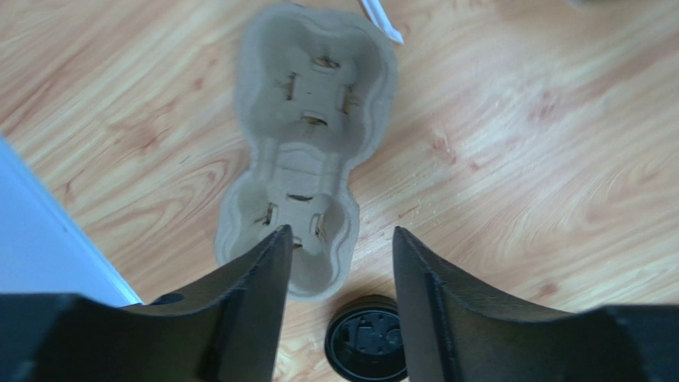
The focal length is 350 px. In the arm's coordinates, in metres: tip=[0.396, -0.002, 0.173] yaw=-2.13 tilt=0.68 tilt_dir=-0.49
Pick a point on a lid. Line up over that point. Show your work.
Lid: at (367, 338)
Going straight down, the gripper lands at: (351, 192)
Offset right in the picture ≈ 0.015 m
Offset up in the picture ≈ -0.151 m
Picture right, in the arm's axes = (cos(yaw), sin(yaw)) = (cos(-2.13), sin(-2.13)) = (-0.531, -0.848)
Picture up, in the arm's axes = (-sin(yaw), cos(yaw)) = (0.848, -0.531)
Move = offset right × picture right + offset up × picture up = 0.015 × (-0.531, -0.848) + (-0.151) × (0.848, -0.531) = (-0.136, 0.067) m
Target = tip + move = (0.396, -0.002) + (-0.136, 0.067) = (0.260, 0.065) m
Length of the move = √((-0.136)² + 0.067²) = 0.152 m
Already lined up (within 0.02 m)? 0.152 ≥ 0.02, so no
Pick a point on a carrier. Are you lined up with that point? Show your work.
Carrier: at (310, 143)
Going straight down, the gripper lands at: (351, 192)
Offset right in the picture ≈ -0.030 m
Offset up in the picture ≈ 0.035 m
Picture right, in the arm's axes = (cos(yaw), sin(yaw)) = (cos(-2.13), sin(-2.13)) = (-0.531, -0.848)
Picture up, in the arm's axes = (-sin(yaw), cos(yaw)) = (0.848, -0.531)
Move = offset right × picture right + offset up × picture up = -0.030 × (-0.531, -0.848) + 0.035 × (0.848, -0.531) = (0.046, 0.007) m
Target = tip + move = (0.396, -0.002) + (0.046, 0.007) = (0.442, 0.005) m
Length of the move = √(0.046² + 0.007²) = 0.047 m
Lined up (within 0.02 m)? 0.047 ≥ 0.02, so no
